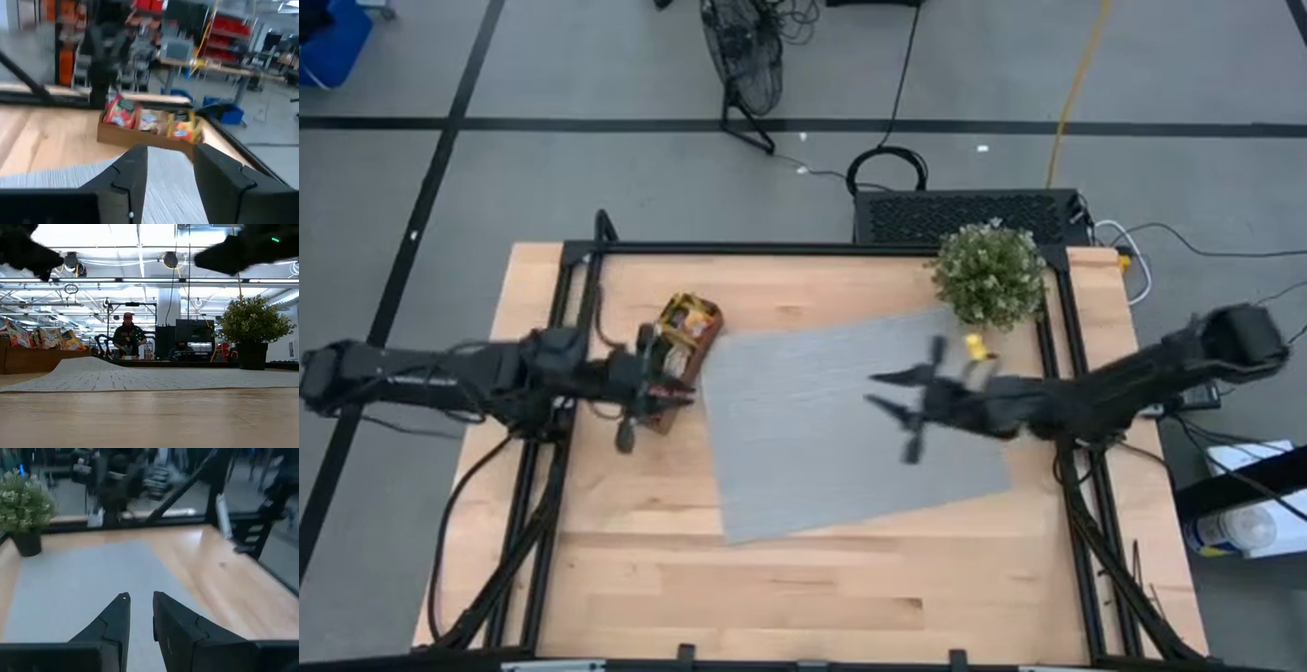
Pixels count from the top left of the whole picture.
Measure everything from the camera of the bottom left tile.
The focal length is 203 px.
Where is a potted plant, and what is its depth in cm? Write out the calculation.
Location: (16, 507)
Edge pixels: (0, 533), (39, 482)
Span in pixels = √((39 − 0)² + (533 − 482)²) = 64 px
True span ≈ 15.8 cm
Distance = focal length × true span / span in pixels = 203 × 15.8 / 64 = 50.1 cm
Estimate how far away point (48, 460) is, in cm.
110.3
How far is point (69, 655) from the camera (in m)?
0.036
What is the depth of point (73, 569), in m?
0.509
